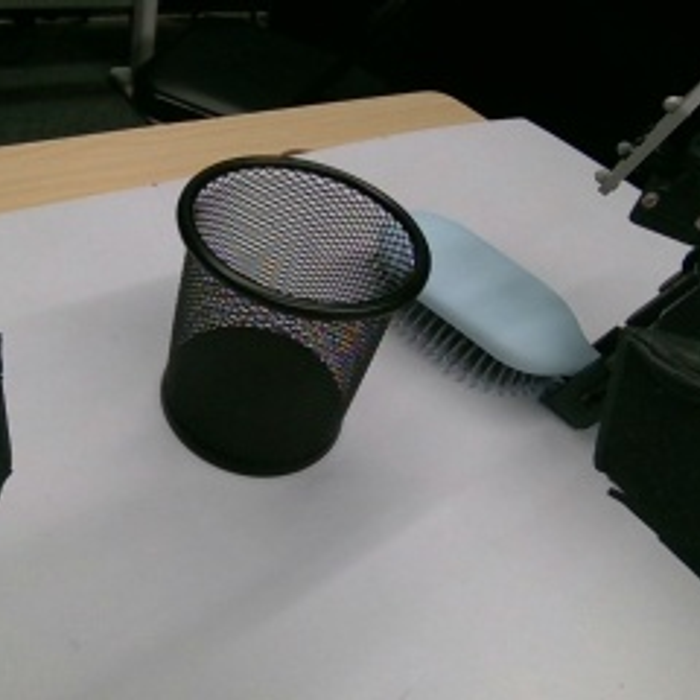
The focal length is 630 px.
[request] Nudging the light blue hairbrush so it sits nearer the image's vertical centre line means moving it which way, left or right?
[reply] Left
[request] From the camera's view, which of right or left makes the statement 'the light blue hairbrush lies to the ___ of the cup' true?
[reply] Right
